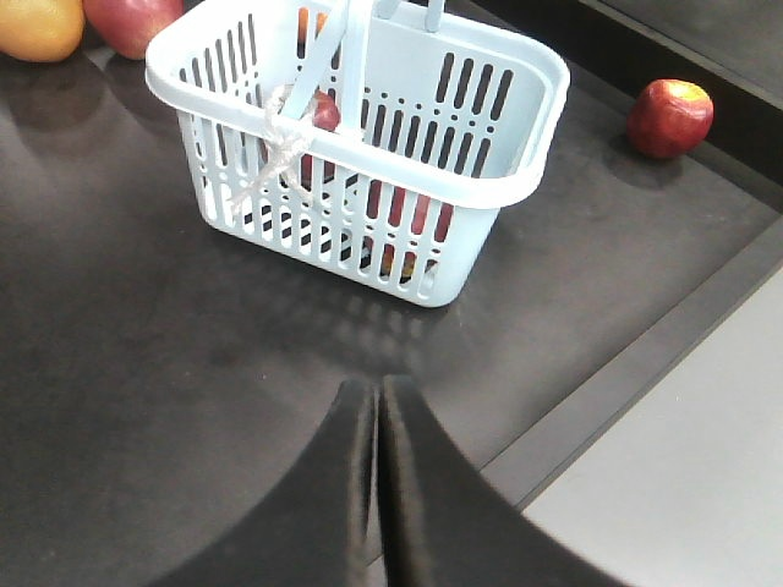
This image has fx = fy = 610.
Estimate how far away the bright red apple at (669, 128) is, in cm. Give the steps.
True size ≈ 7.5 cm
Endpoints: (669, 80), (669, 157)
Size in the image = 157 - 80 = 77 px
Distance = focal length * true size / size in the image = 610 * 7.5 / 77 = 59.4 cm
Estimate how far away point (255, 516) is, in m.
0.072
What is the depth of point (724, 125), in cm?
65.4
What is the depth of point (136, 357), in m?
0.410
